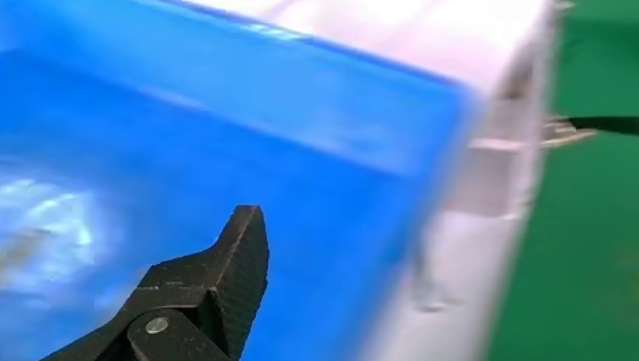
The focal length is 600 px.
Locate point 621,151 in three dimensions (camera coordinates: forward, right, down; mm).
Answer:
(784, 426, -42)

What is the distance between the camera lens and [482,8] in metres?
0.51

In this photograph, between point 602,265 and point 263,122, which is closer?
point 263,122

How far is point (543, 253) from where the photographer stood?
2.167 ft

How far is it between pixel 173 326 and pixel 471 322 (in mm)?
657

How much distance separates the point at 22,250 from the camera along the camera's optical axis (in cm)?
34.2

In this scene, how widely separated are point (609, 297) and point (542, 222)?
0.435 feet

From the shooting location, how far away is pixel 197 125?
408 mm

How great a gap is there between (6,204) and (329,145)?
0.19m

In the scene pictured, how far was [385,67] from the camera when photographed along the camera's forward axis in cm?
32.3

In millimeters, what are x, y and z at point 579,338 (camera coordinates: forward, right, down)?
(563, 261, 159)

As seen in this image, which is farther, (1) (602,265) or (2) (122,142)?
(1) (602,265)

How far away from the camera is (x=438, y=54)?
1.539 ft

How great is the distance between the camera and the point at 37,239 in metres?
0.35

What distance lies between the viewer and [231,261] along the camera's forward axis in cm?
13.3

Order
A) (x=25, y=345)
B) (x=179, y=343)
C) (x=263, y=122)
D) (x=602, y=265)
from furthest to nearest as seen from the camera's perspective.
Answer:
(x=602, y=265)
(x=263, y=122)
(x=25, y=345)
(x=179, y=343)

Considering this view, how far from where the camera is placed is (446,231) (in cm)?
84.5

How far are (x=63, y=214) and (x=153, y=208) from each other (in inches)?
1.92

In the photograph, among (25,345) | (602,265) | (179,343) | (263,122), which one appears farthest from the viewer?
(602,265)

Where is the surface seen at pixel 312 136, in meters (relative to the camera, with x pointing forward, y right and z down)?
(0.382, -0.003, -0.028)

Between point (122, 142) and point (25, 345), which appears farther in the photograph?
point (122, 142)

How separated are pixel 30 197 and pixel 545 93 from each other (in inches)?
25.99

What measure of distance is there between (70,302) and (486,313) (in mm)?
529
